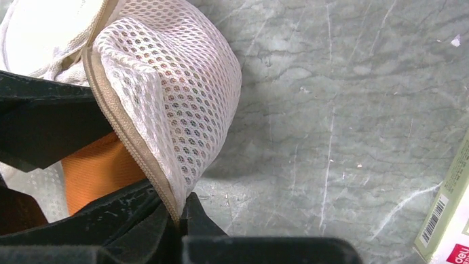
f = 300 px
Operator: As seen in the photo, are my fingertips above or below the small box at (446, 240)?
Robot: above
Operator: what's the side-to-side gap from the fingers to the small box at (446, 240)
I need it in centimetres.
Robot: right by 14.6
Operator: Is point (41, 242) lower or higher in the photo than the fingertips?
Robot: lower
